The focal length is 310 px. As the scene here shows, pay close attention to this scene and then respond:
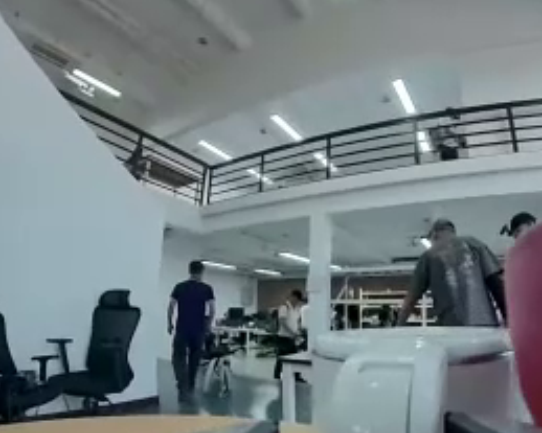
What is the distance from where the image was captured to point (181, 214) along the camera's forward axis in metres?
5.615

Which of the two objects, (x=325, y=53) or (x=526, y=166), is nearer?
(x=526, y=166)

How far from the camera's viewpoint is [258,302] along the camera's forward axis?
30.911 feet

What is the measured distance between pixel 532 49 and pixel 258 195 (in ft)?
15.810

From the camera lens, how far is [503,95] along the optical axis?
364.1 centimetres

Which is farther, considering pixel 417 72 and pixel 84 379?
pixel 417 72

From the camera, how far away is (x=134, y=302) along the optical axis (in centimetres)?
305.0

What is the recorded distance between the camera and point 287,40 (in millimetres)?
5989

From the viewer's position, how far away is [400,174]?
12.287 ft

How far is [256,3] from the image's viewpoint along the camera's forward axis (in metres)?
5.685

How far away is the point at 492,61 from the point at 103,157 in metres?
5.228

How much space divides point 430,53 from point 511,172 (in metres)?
2.575

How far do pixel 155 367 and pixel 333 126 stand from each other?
6.600 m

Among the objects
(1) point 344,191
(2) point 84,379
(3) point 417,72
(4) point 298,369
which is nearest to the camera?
(4) point 298,369

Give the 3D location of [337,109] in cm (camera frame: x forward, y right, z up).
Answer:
(715.7, 145.7, 250.3)

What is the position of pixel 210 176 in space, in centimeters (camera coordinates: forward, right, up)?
(626.3, -116.1, 76.1)

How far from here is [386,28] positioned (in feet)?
15.938

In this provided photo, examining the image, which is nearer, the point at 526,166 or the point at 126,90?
the point at 526,166

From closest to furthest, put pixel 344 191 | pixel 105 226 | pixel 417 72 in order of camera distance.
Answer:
pixel 105 226
pixel 344 191
pixel 417 72

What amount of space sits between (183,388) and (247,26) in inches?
254.10

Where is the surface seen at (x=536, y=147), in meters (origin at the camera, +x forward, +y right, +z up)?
(3.143, 3.316, 1.037)

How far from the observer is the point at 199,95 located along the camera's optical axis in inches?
284.63

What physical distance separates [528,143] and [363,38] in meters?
3.314
